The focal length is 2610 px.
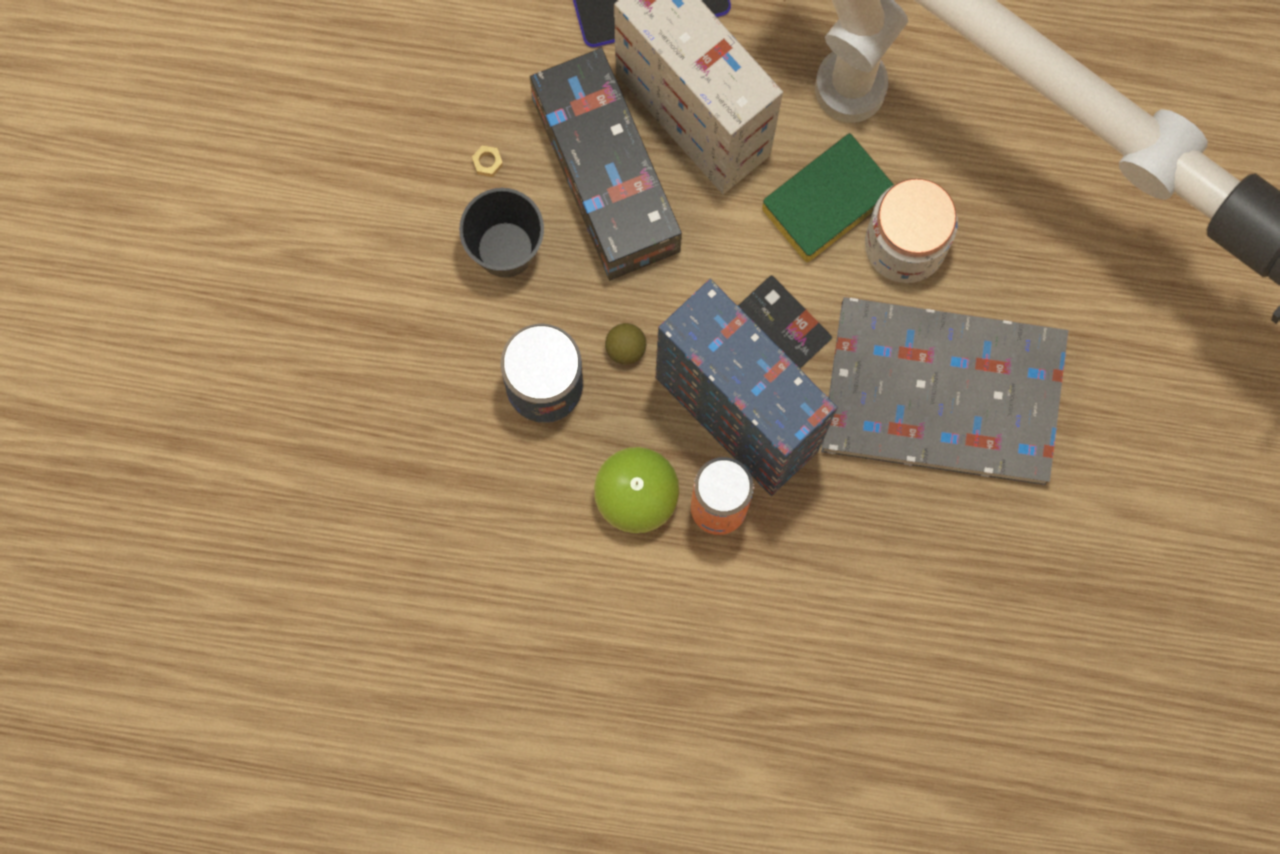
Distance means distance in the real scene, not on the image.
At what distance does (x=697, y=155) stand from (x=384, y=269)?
31.9 cm

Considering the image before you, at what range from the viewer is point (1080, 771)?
2.425m

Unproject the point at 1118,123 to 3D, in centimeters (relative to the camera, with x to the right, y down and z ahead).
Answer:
(40.3, -25.6, 219.8)

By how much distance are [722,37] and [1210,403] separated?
0.591 m

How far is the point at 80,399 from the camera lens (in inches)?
97.69

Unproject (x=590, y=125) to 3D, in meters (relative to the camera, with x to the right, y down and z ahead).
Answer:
(-0.047, -0.284, 2.455)

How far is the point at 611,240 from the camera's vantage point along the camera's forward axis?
7.990 feet

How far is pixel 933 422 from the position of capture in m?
2.457

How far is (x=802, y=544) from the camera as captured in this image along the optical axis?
2461mm

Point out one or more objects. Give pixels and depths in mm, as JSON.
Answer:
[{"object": "box", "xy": [741, 387], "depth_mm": 2255}, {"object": "book", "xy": [946, 391], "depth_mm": 2463}]

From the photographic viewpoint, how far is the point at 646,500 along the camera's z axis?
239.5cm

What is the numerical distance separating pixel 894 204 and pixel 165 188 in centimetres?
70.2

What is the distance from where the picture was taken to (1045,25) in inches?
100.48

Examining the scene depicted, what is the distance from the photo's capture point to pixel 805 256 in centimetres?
248.9

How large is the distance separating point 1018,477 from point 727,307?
0.373m
